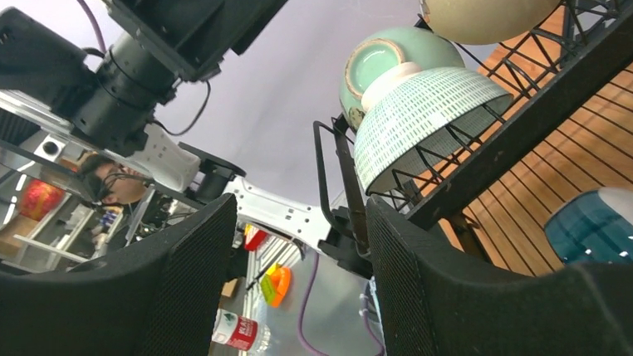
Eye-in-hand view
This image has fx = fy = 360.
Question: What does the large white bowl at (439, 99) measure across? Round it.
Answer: About 5cm

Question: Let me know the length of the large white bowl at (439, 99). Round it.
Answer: About 9cm

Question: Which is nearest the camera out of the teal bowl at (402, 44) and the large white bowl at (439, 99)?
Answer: The large white bowl

